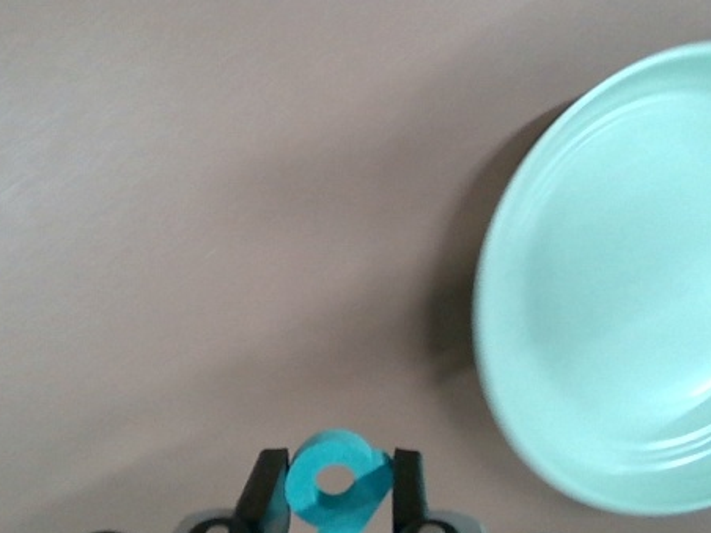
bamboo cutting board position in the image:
Bamboo cutting board not visible.
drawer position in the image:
Not in this picture.
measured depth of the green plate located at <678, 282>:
264 mm.
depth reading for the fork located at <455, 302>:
Fork not visible.
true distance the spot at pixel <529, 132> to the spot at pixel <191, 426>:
184 mm.
